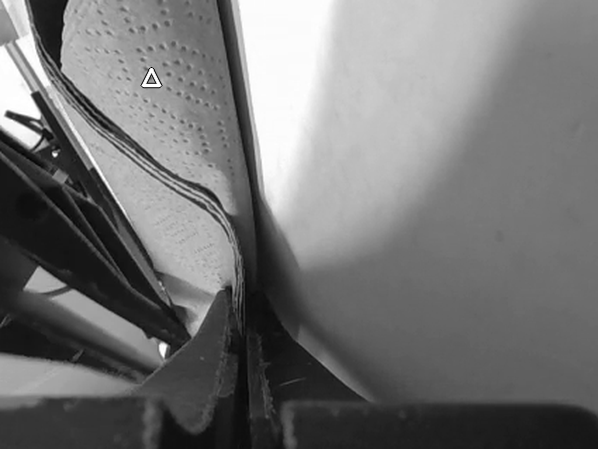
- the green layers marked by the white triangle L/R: left
